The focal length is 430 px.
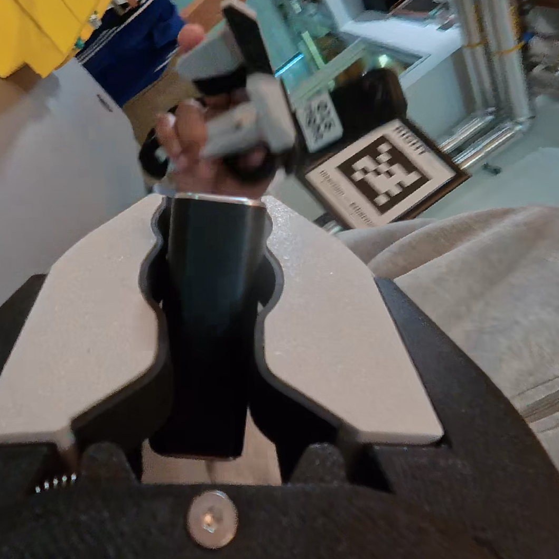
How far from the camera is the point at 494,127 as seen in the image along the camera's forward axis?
3.26 metres

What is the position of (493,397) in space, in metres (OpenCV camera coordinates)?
(0.033, 0.018, 0.077)

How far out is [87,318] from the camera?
7.9cm

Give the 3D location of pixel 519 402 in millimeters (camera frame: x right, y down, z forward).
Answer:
(141, 70, 293)

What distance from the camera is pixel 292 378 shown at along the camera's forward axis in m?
0.07

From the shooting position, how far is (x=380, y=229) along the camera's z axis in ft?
1.51

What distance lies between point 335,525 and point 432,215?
319.3 cm

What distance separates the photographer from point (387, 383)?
0.08 metres

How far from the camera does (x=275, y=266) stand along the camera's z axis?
0.10m

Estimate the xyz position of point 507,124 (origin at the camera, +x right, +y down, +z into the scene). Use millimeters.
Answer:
(1568, -1121, 3146)

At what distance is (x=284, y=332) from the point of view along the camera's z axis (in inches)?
3.23

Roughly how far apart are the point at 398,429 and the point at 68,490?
47 mm

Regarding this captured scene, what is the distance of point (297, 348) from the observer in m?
0.08

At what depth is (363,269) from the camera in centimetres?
9.9
